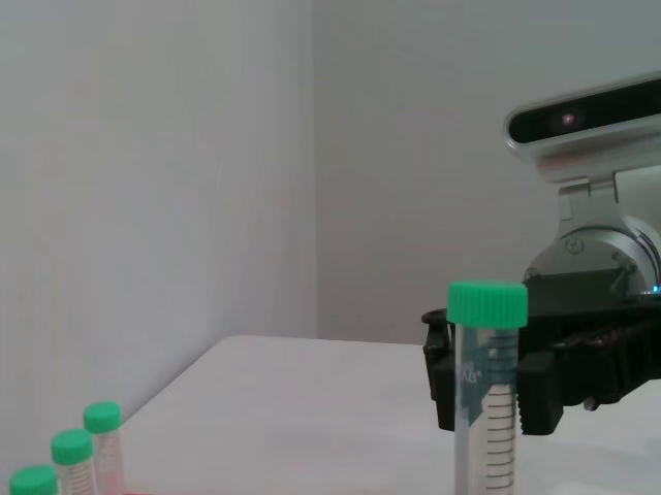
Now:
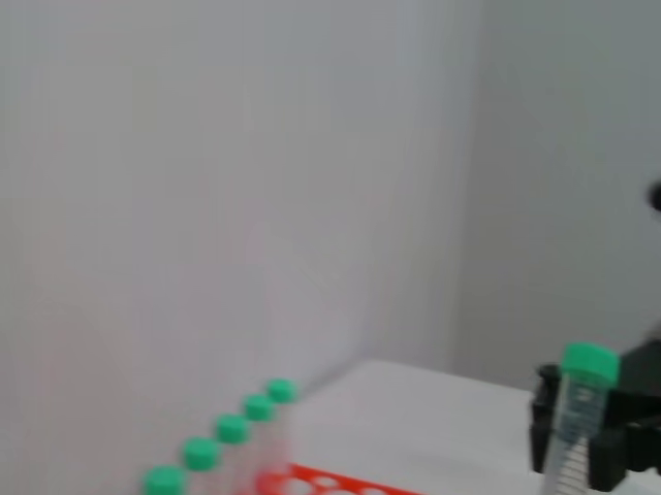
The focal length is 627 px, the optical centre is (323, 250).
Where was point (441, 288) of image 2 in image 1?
[298, 247]
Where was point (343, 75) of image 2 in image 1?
[147, 26]
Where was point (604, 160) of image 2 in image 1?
[439, 97]
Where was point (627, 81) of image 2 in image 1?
[452, 15]
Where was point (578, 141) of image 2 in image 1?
[413, 81]
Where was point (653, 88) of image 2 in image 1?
[477, 19]
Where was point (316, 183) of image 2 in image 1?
[134, 155]
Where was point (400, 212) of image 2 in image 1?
[242, 175]
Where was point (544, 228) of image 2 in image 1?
[391, 172]
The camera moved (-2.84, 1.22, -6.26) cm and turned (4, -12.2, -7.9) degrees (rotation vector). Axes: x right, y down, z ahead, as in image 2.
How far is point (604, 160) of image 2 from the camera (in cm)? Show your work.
Same point in image 1: (439, 97)
Lens distortion: small
With the camera's turn undone = (439, 97) rotated by (-4, 12.2, 7.9) degrees = (601, 162)
Disparity in x = 601 - 604 = -3 px, too small to triangulate
Estimated depth ≈ 104.5 cm
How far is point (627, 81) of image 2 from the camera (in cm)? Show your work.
Same point in image 1: (452, 15)
Lens distortion: small
With the camera's turn undone = (452, 15) rotated by (-4, 12.2, 7.9) degrees = (625, 78)
Disparity in y = 78 - 81 = -3 px, too small to triangulate
Estimated depth ≈ 101.7 cm
